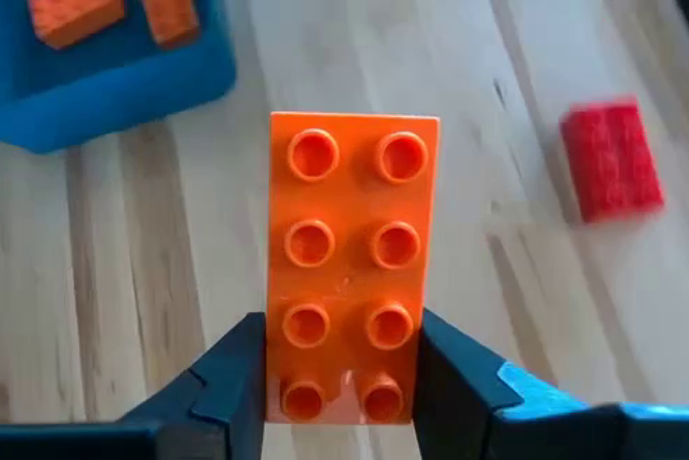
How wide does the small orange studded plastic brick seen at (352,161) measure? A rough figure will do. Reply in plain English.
The small orange studded plastic brick seen at (352,161): about 3 cm.
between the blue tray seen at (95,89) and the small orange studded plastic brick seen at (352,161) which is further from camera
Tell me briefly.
The blue tray, by depth.
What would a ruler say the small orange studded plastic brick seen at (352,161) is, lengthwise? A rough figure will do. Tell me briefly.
Somewhere around 6 cm.
